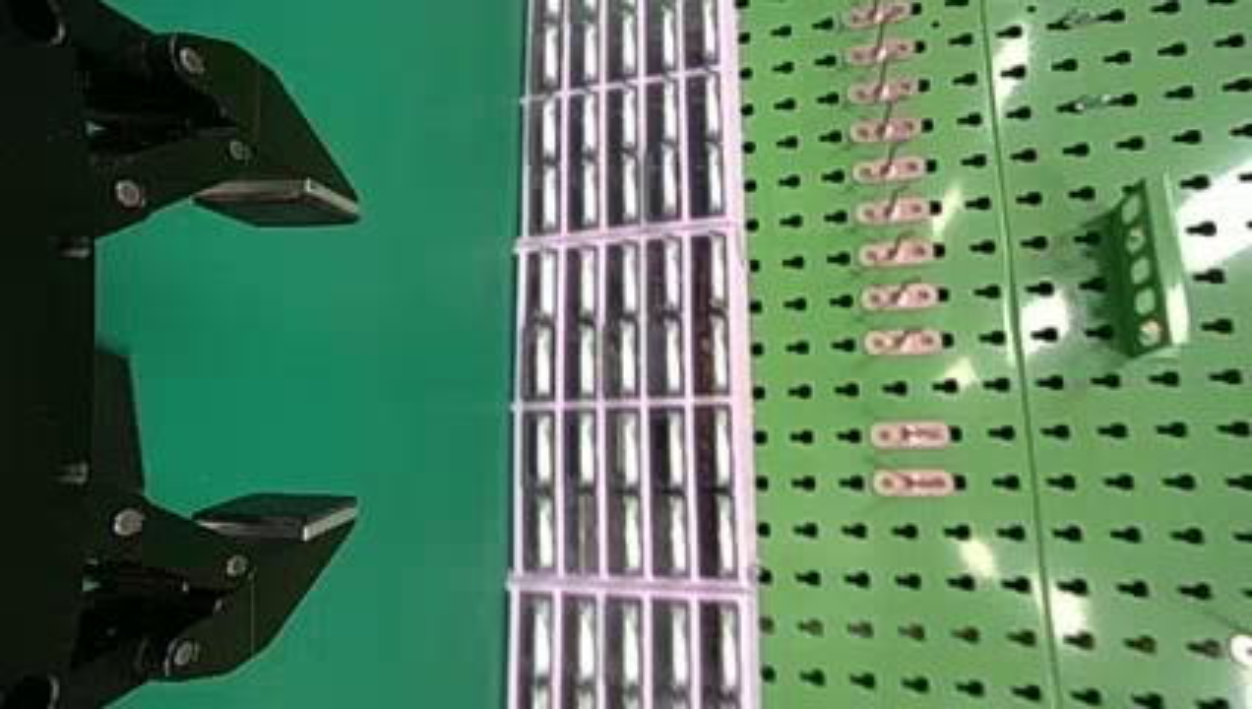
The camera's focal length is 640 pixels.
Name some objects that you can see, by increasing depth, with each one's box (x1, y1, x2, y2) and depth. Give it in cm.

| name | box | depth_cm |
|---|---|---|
| green metal bracket | [1101, 177, 1190, 357] | 59.7 |
| green perforated metal panel | [741, 0, 1252, 709] | 67.2 |

